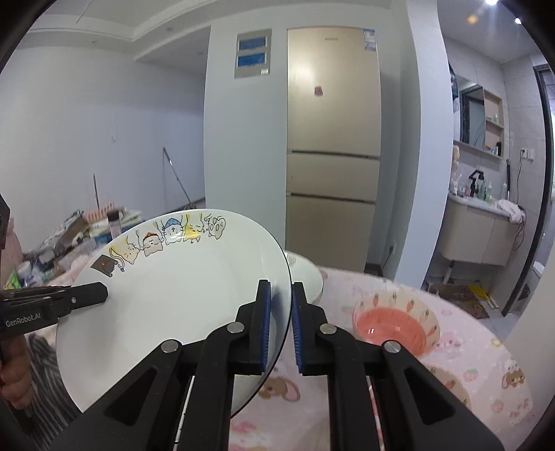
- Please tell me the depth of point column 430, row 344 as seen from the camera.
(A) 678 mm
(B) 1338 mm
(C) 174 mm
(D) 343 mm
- (C) 174 mm
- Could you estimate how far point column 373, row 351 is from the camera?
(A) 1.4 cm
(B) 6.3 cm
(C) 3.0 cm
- (B) 6.3 cm
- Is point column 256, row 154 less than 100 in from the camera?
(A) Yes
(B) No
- (A) Yes
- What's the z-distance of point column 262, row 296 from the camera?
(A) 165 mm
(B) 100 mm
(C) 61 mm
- (B) 100 mm
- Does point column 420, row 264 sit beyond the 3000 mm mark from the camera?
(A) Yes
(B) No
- (B) No
